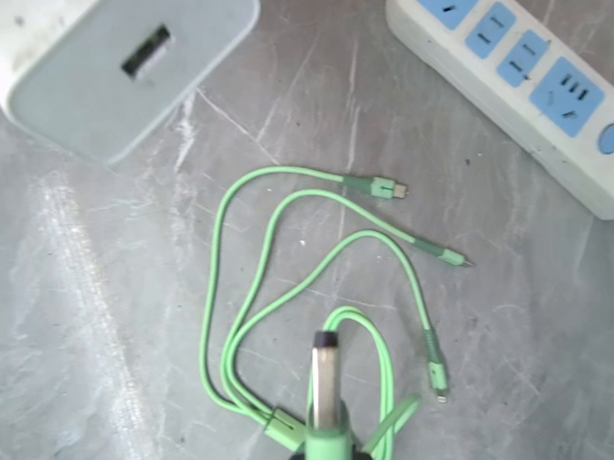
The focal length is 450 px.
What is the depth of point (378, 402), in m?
0.26
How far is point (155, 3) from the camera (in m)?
0.09
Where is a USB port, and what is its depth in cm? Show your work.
Location: (147, 50)
Opposite edges: (127, 73), (169, 32)
Apparent span = √((169 − 127)² + (73 − 32)²) = 59 px
Physical span ≈ 1.2 cm
Distance = focal length × physical span ÷ apparent span = 450 × 1.2 ÷ 59 = 9.2 cm
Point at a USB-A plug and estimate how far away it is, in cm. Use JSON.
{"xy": [325, 380], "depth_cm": 7.4}
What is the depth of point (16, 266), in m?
0.26
